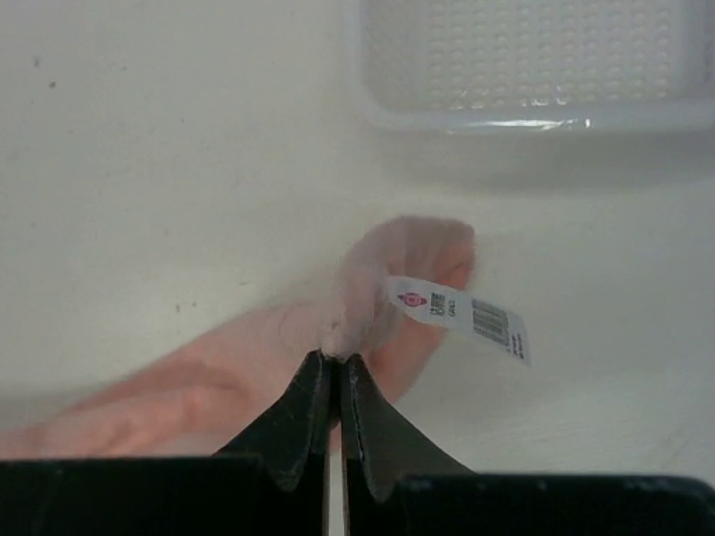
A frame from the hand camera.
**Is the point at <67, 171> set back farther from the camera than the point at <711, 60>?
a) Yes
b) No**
a) Yes

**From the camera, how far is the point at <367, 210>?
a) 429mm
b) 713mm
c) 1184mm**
a) 429mm

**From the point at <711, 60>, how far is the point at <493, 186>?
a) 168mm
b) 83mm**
a) 168mm

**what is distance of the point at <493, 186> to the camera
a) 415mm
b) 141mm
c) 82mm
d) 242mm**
a) 415mm

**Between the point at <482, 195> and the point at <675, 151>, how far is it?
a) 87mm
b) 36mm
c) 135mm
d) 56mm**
c) 135mm

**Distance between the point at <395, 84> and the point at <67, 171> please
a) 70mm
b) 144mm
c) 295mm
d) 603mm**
c) 295mm

